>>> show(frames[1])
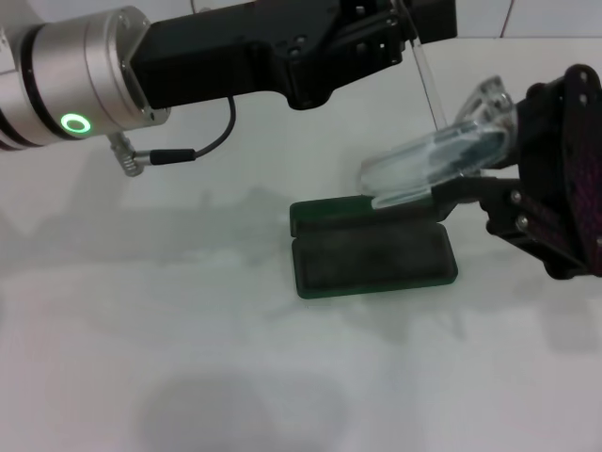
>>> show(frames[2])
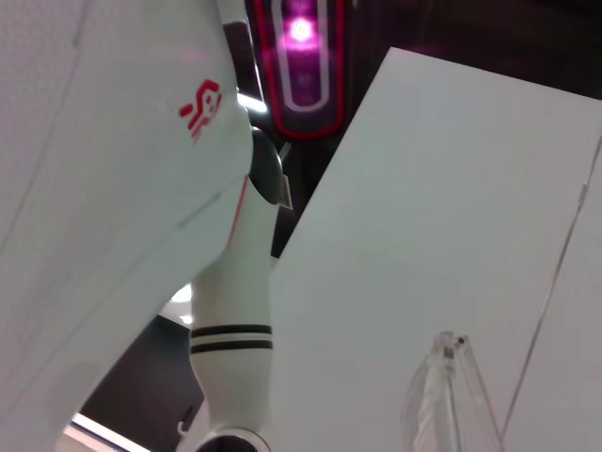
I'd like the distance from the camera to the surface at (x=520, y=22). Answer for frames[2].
Around 2676mm.
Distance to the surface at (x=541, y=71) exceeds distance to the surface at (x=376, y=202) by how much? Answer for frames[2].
Around 1864mm.
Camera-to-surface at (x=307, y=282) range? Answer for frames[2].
Around 789mm.
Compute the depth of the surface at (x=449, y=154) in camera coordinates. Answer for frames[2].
Around 856mm.
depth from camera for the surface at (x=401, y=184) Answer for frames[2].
Around 842mm.
